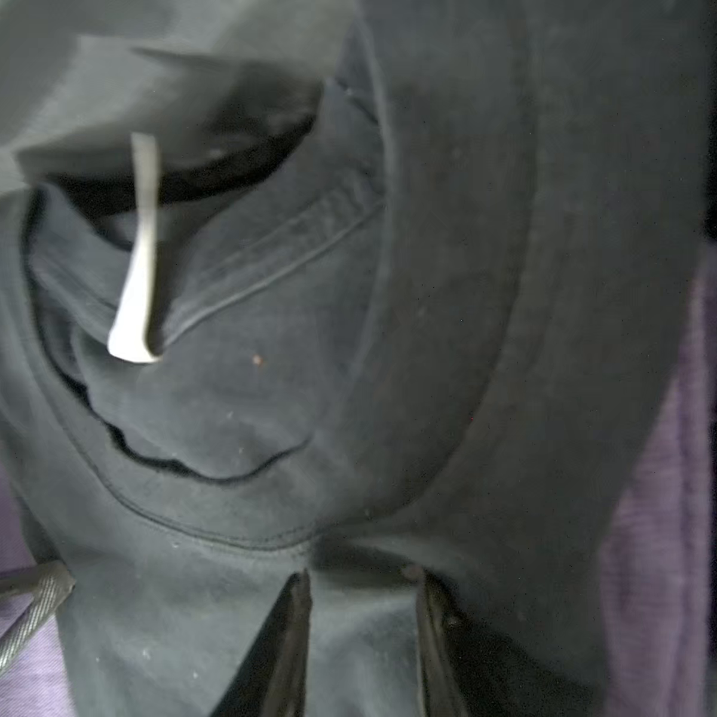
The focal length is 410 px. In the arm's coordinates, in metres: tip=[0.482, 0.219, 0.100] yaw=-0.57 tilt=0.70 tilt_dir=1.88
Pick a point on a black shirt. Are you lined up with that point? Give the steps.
Black shirt: at (296, 434)
Where the gripper would land if it went straight down: (356, 590)
Error right in the image ≈ -0.012 m
Error up in the image ≈ 0.035 m
Image right, in the arm's axes = (cos(yaw), sin(yaw)) = (cos(-0.57), sin(-0.57)) = (0.842, -0.540)
Image up, in the arm's axes = (-sin(yaw), cos(yaw)) = (0.540, 0.842)
Move = error right × image right + error up × image up = -0.012 × (0.842, -0.540) + 0.035 × (0.540, 0.842) = (0.009, 0.036) m
Target = tip + move = (0.482, 0.219) + (0.009, 0.036) = (0.491, 0.255) m
Length of the move = √(0.009² + 0.036²) = 0.037 m
Lined up (within 0.02 m)? 0.037 ≥ 0.02, so no
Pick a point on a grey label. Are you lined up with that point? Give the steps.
Grey label: at (138, 279)
Where the gripper would land if it went straight down: (356, 590)
Error right in the image ≈ -0.057 m
Error up in the image ≈ 0.070 m
Image right, in the arm's axes = (cos(yaw), sin(yaw)) = (cos(-0.57), sin(-0.57)) = (0.842, -0.540)
Image up, in the arm's axes = (-sin(yaw), cos(yaw)) = (0.540, 0.842)
Move = error right × image right + error up × image up = -0.057 × (0.842, -0.540) + 0.070 × (0.540, 0.842) = (-0.010, 0.090) m
Target = tip + move = (0.482, 0.219) + (-0.010, 0.090) = (0.472, 0.309) m
Length of the move = √((-0.010)² + 0.090²) = 0.091 m
Lined up (within 0.02 m)? 0.091 ≥ 0.02, so no
